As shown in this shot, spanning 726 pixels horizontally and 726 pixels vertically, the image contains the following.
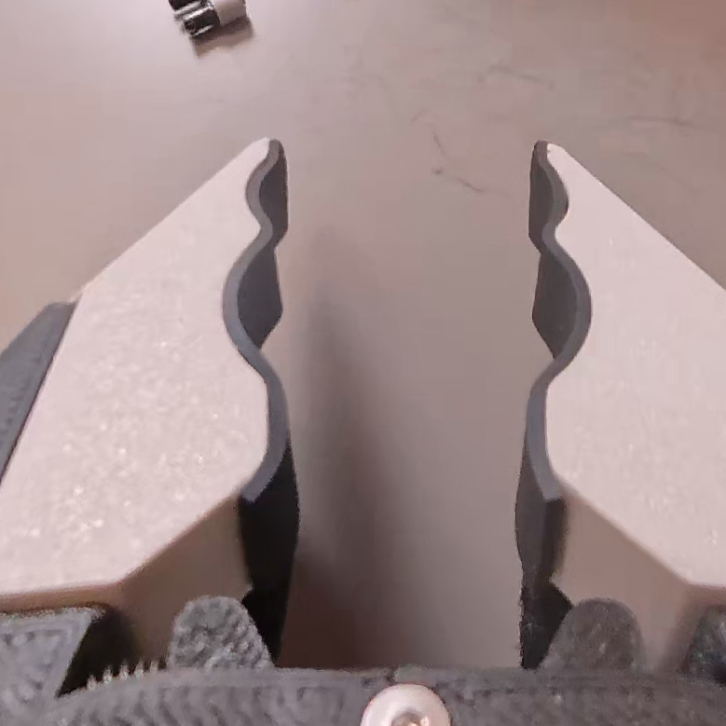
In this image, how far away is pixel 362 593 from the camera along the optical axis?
0.157 m

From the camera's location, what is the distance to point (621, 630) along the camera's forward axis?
63 millimetres

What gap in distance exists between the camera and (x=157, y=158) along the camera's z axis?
0.174 m

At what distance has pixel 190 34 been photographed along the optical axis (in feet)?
0.589

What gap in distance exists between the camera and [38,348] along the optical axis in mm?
90

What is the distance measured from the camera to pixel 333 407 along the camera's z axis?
16.4 centimetres

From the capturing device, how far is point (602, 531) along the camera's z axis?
0.232 feet

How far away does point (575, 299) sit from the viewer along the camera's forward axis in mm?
95
